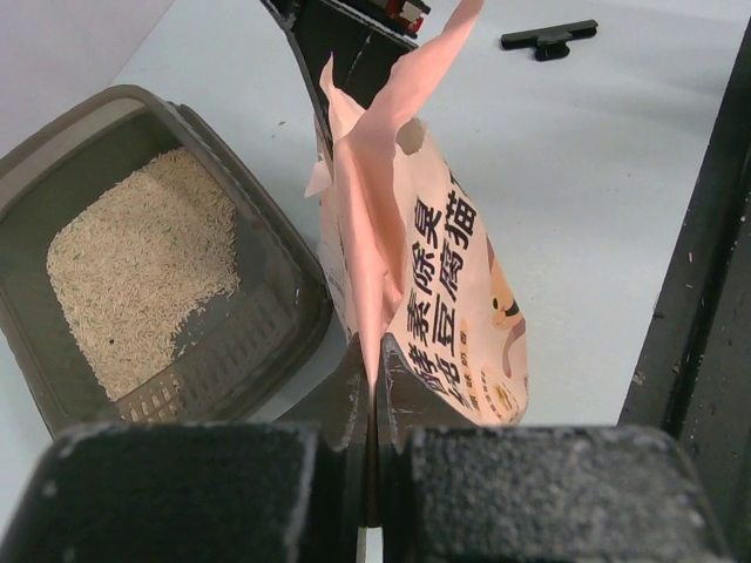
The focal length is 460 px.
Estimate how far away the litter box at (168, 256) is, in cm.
39.6
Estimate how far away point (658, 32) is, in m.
0.49
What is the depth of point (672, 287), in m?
0.40
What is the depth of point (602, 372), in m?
0.38
